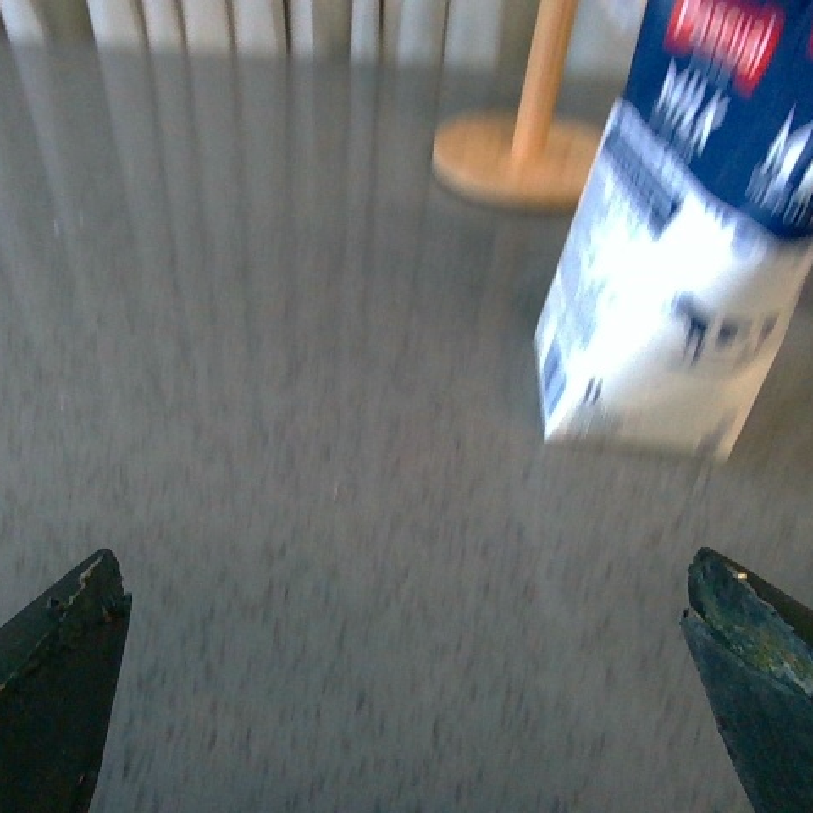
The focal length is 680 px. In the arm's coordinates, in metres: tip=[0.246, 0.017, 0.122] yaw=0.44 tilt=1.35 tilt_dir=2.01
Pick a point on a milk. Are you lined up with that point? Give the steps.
Milk: at (707, 237)
Spot straight below the gripper: (356, 805)
Error right in the picture ≈ 0.100 m
Error up in the picture ≈ 0.119 m
Picture right, in the arm's axes = (cos(yaw), sin(yaw)) = (cos(0.44), sin(0.44)) = (0.905, 0.426)
Picture up, in the arm's axes = (-sin(yaw), cos(yaw)) = (-0.426, 0.905)
Move = error right × picture right + error up × picture up = 0.100 × (0.905, 0.426) + 0.119 × (-0.426, 0.905) = (0.040, 0.150) m
Goal = tip + move = (0.246, 0.017) + (0.040, 0.150) = (0.286, 0.167) m
Distance to move = √(0.040² + 0.150²) = 0.155 m
Lined up (within 0.02 m)? 0.155 ≥ 0.02, so no
